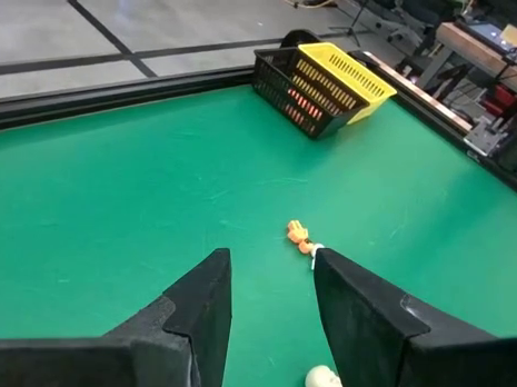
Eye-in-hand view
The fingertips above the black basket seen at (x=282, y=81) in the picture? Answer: no
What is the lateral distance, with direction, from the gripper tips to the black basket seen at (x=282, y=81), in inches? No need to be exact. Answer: right 2 inches
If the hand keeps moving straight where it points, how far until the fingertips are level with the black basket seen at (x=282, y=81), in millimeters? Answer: approx. 414 millimeters
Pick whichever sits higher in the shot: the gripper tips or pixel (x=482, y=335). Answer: the gripper tips
